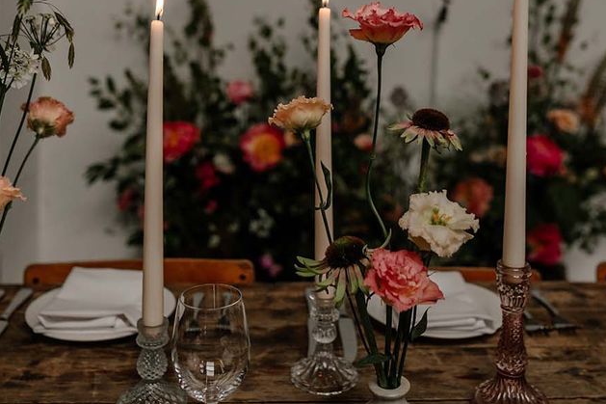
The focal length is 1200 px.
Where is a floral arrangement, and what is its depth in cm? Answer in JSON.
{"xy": [419, 219], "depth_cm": 103.2}
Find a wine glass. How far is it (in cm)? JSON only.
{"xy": [210, 383], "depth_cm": 108.0}
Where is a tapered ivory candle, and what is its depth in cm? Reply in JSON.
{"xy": [517, 118], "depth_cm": 116.1}
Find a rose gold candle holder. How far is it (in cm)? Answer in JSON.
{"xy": [510, 363], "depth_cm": 123.0}
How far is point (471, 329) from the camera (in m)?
1.432
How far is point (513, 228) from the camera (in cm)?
118.3
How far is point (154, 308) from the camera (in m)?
1.219
